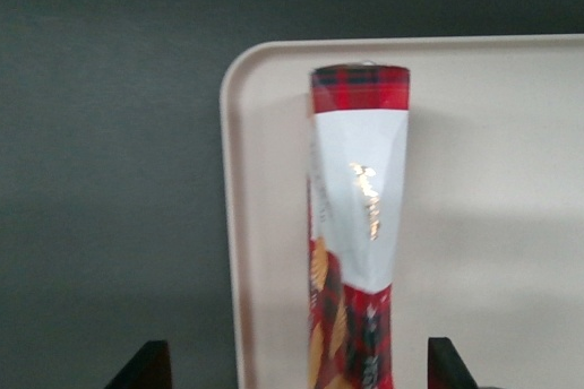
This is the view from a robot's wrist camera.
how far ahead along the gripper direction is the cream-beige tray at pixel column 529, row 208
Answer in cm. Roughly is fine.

13cm

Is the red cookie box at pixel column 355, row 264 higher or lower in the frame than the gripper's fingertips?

higher

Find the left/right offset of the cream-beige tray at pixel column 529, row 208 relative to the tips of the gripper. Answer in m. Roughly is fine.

right 0.14m

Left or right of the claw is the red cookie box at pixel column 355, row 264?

right

